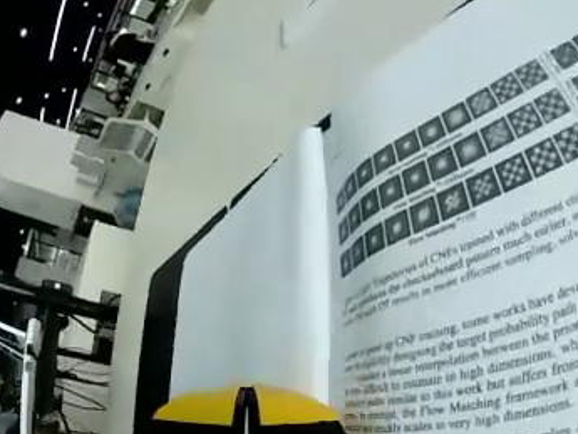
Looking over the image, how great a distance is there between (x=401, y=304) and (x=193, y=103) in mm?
463

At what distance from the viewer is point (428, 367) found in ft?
0.253

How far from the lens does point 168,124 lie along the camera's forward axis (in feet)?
2.062

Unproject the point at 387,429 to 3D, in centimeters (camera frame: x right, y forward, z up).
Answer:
(2.8, 7.8, -5.5)

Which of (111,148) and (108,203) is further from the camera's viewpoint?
(108,203)

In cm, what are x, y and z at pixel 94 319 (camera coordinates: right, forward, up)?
(-36.5, 57.7, -19.4)

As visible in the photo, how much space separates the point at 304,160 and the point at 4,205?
17.079 ft

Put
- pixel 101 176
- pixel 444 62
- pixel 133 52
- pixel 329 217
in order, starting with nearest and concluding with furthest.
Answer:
pixel 444 62 → pixel 329 217 → pixel 101 176 → pixel 133 52

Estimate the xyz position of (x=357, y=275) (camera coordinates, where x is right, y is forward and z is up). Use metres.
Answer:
(0.022, 0.108, -0.018)

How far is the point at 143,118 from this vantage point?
2886 mm

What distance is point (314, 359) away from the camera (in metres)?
0.111

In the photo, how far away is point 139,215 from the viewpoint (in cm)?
57.2

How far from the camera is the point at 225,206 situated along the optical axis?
0.248m

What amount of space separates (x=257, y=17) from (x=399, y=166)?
337 mm

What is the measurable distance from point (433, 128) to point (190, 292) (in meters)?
0.207

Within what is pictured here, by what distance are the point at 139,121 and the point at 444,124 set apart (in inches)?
121.76

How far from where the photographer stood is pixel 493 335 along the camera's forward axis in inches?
2.63

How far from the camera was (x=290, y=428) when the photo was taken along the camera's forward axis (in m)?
0.078

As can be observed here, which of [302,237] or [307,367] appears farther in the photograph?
[302,237]

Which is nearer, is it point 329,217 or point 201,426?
point 201,426

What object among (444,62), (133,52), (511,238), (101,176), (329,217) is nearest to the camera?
(511,238)

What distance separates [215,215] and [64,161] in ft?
14.374

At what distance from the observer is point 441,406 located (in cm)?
7.0
